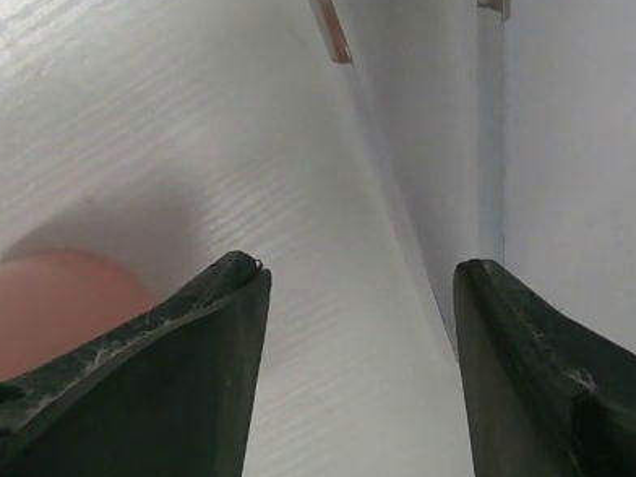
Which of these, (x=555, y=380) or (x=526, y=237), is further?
(x=526, y=237)

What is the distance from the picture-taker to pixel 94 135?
217mm

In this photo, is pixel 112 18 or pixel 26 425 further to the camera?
pixel 112 18

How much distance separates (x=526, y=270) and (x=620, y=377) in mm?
177

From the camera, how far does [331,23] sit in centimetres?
21.0

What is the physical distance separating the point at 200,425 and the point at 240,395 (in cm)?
3.1

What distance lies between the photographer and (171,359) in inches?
3.60

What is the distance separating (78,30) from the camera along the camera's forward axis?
20.4 cm

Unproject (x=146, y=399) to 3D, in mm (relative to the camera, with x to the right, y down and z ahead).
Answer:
(-19, 18, 81)

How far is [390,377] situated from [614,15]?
151 mm

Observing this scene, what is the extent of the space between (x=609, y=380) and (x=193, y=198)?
0.551 feet

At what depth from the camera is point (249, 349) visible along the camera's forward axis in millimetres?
142

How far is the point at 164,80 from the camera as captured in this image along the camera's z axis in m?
0.212

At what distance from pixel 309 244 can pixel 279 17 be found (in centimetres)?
7.6

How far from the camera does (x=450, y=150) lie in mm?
231

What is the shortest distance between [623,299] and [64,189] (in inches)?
8.04

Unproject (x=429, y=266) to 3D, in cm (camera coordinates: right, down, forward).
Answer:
(4.0, 1.0, 24.8)

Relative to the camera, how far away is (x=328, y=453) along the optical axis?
0.277m

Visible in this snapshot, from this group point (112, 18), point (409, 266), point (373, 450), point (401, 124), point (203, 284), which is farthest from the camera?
point (373, 450)

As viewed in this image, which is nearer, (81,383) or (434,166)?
(81,383)

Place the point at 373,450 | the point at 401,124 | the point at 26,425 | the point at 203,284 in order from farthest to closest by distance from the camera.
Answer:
the point at 373,450, the point at 401,124, the point at 203,284, the point at 26,425

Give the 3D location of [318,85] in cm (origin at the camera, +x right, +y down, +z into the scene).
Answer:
(0.1, -4.8, 21.7)

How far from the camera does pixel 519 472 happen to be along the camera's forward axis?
93mm
